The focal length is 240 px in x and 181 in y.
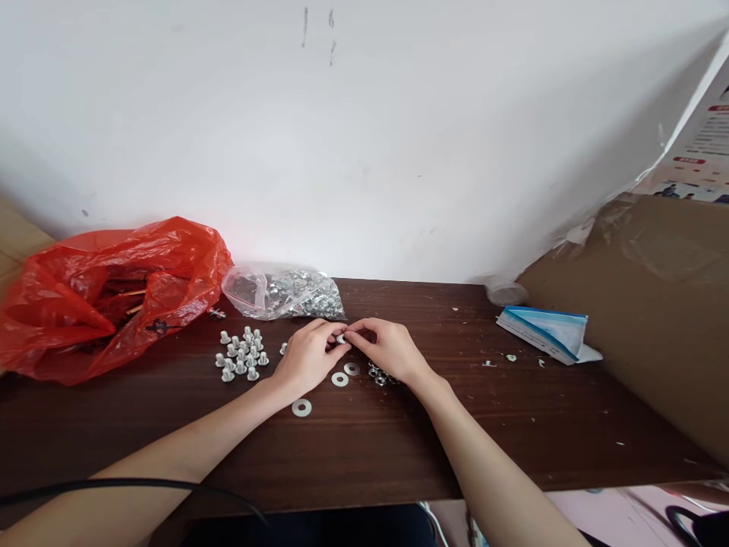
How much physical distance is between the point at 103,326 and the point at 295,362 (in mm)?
264

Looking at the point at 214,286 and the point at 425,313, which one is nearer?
the point at 214,286

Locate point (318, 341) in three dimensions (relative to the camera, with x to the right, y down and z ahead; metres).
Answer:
(-0.055, 0.105, 0.277)

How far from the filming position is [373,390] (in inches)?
11.91

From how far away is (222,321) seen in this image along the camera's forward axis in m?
0.339

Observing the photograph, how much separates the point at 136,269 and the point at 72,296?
166 millimetres

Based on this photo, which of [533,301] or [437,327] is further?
[533,301]

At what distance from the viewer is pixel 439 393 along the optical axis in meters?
0.263

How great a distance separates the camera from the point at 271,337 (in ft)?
1.114

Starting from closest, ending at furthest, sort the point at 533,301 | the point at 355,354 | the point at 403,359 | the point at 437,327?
the point at 403,359
the point at 355,354
the point at 437,327
the point at 533,301

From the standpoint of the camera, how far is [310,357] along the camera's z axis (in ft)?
0.868

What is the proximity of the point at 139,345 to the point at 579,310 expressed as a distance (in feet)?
2.330

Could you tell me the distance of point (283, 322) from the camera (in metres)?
0.369

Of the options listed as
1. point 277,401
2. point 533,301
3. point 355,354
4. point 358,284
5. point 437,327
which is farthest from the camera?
point 533,301

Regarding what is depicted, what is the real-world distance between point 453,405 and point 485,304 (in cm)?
34.1

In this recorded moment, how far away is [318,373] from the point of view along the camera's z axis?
26.4 centimetres

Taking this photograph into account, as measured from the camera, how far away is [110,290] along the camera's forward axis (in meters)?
0.329

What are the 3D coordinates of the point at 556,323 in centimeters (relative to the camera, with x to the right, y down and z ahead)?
(29.6, 10.6, 44.7)

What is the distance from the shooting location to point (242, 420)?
19.9 cm

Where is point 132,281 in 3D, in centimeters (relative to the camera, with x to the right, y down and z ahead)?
(-39.6, 1.8, 35.5)

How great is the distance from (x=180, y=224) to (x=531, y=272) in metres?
0.665

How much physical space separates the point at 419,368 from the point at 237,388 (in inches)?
8.58

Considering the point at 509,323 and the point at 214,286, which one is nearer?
the point at 214,286
